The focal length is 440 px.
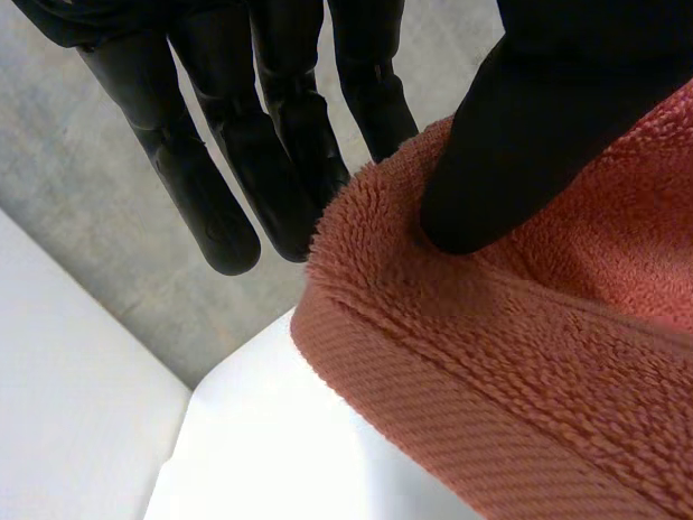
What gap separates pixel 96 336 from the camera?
52.3 centimetres

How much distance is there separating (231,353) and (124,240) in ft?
0.688

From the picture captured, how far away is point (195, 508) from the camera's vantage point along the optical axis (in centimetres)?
35.7

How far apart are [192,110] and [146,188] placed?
0.114 m

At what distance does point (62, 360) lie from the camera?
452 millimetres

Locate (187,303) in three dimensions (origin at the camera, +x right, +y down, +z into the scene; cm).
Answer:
(-21.8, 5.9, 60.3)

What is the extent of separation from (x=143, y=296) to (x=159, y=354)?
3.42 inches

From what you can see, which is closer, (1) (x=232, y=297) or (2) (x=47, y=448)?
(2) (x=47, y=448)

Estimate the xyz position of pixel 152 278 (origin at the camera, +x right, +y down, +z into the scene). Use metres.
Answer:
(-0.258, 0.025, 0.587)

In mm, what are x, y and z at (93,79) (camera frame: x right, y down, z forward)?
(-295, -211, 513)

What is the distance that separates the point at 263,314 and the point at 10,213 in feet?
1.096

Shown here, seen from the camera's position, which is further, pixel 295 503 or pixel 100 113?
pixel 100 113

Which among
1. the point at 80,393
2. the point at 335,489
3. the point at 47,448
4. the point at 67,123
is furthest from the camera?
the point at 67,123

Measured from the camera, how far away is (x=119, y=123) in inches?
20.87

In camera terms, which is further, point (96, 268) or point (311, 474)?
point (96, 268)

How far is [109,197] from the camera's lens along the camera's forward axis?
1.807 ft

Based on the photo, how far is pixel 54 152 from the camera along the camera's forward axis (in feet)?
1.731

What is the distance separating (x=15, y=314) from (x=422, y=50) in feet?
1.805

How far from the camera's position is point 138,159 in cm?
54.4

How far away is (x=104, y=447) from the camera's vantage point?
16.56 inches

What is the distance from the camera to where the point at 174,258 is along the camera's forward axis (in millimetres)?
583

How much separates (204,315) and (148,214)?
15.4cm

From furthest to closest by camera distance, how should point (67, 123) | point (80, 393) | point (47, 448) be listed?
point (67, 123) → point (80, 393) → point (47, 448)
